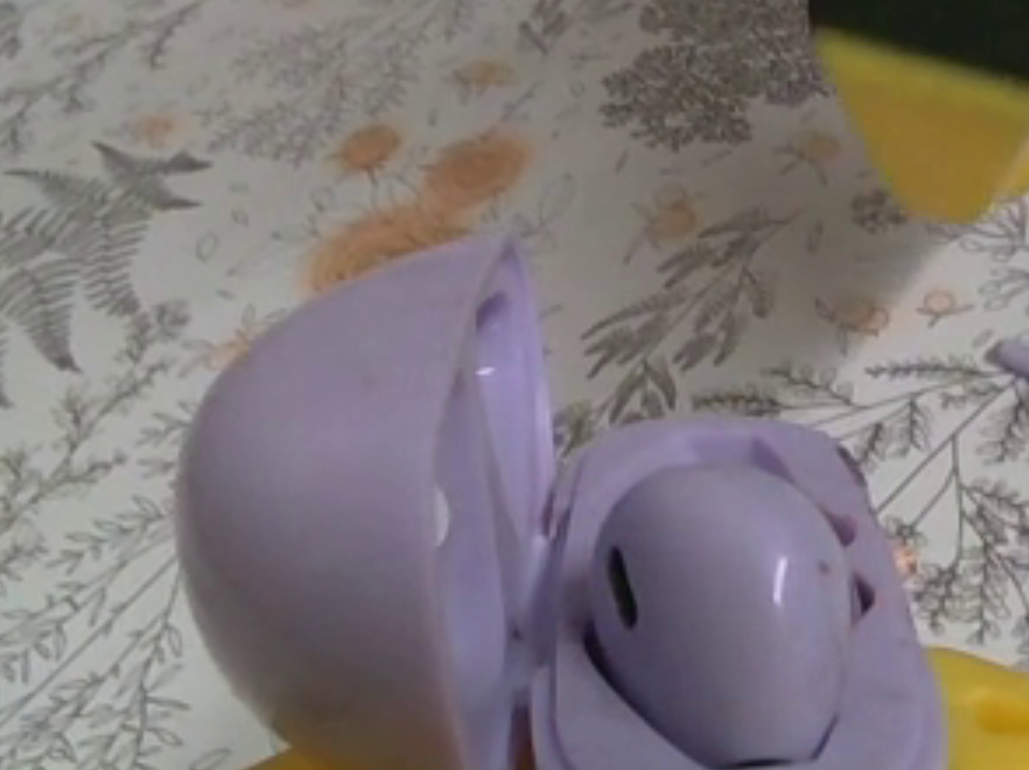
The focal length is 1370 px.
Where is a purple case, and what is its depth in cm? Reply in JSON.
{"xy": [390, 540], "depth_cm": 5.7}
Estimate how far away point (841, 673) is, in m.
0.06
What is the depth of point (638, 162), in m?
0.39
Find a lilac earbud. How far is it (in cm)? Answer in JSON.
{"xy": [722, 600], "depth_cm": 6.1}
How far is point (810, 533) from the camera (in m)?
0.06
